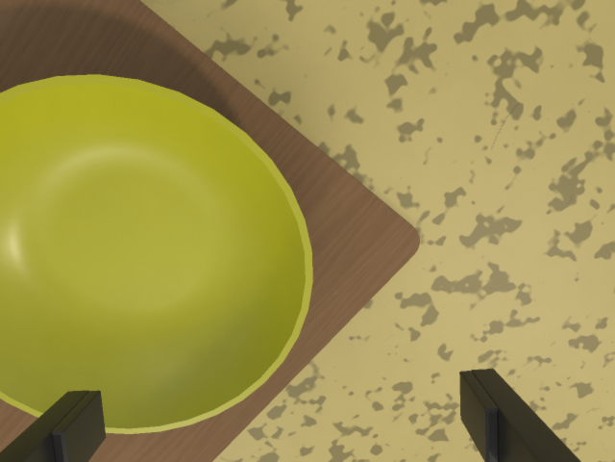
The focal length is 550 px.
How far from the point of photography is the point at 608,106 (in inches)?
9.51

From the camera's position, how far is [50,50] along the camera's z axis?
21.4 centimetres

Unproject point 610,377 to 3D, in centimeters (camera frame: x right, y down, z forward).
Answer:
(16.4, 7.9, 30.0)

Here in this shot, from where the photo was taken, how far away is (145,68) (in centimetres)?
21.9

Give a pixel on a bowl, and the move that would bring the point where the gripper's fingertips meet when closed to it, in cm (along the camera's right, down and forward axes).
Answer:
(141, 253), offset (-6.7, -2.8, 12.4)

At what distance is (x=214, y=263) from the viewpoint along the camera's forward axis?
0.819 ft

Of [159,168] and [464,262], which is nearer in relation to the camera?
[159,168]

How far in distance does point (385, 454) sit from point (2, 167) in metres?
0.239

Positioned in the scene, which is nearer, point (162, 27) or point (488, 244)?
point (162, 27)

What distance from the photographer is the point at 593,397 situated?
1.000 ft

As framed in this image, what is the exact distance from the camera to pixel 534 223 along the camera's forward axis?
0.856 ft

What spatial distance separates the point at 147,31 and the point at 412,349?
193mm

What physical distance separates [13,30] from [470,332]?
0.798 ft

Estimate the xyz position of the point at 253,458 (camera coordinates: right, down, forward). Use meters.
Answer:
(-0.030, 0.124, 0.303)

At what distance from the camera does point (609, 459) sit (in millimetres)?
324

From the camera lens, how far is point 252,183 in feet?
0.725

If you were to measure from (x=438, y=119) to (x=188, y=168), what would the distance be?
108mm

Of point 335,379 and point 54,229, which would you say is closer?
point 54,229
